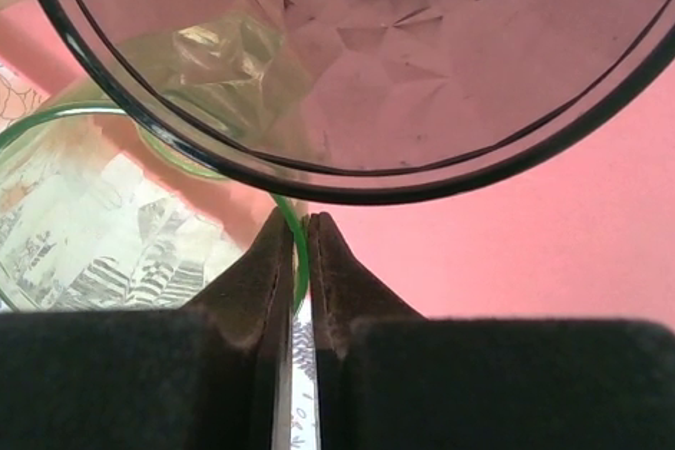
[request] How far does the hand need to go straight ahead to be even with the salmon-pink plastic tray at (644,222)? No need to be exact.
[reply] 4 cm
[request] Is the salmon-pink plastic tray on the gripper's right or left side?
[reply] right
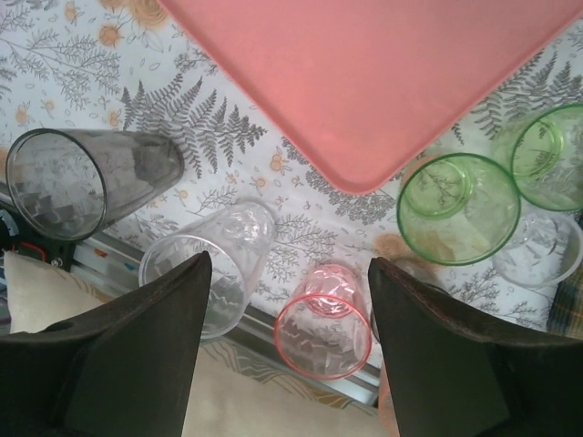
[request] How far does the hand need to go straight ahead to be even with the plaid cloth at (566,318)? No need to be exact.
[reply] 6 cm
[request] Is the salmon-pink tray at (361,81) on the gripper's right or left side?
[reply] right
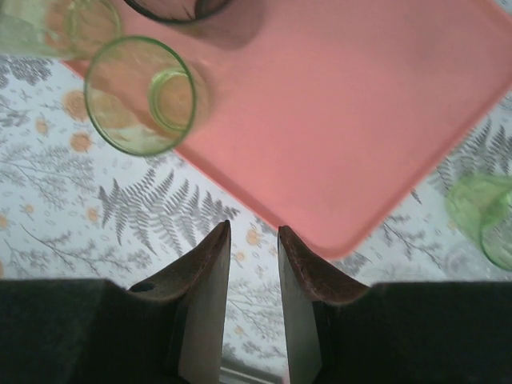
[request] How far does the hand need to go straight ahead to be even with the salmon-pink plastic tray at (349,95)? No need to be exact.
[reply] 18 cm
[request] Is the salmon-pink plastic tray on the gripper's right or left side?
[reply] right
